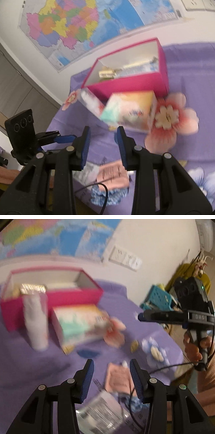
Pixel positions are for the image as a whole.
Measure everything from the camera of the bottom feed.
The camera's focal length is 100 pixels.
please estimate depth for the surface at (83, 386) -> Close to 0.072 m.
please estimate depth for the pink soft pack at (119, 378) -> Close to 0.192 m.
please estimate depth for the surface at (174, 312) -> Close to 0.135 m.
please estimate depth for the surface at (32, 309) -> Close to 0.125 m.
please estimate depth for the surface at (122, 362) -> Close to 0.242 m.
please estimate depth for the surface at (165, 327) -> Close to 1.029 m.
